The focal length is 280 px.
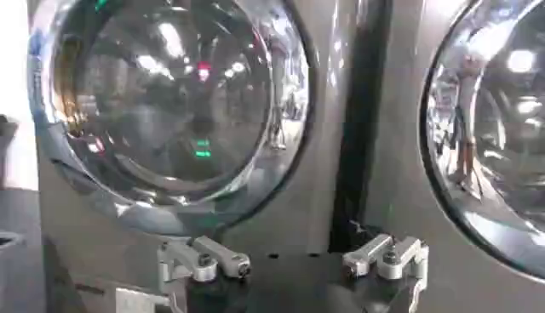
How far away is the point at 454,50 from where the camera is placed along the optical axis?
17.85 inches

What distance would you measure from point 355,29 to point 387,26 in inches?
2.21

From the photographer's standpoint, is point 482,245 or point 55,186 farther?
point 55,186

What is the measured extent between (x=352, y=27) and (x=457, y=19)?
166mm

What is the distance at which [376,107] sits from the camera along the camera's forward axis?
1.661ft

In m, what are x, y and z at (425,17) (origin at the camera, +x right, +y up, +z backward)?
(0.247, 0.239, -0.461)

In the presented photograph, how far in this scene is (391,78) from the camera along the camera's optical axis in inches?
19.26

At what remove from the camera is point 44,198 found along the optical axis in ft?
2.102

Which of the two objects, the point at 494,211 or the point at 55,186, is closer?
the point at 494,211

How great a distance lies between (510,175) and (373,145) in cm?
21.9

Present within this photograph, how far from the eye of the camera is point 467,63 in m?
0.452

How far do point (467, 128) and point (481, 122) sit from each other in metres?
0.024

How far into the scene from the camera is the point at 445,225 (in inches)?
18.55

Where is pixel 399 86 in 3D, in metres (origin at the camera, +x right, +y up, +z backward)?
(0.213, 0.130, -0.483)

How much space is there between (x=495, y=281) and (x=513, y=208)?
125mm

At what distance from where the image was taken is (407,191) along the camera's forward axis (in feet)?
1.596

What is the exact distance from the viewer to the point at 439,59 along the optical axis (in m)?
0.458

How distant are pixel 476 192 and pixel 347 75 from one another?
0.962 feet

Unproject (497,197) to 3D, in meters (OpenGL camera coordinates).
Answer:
(0.356, -0.057, -0.447)

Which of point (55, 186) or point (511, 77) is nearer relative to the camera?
point (511, 77)

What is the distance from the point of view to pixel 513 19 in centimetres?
43.7
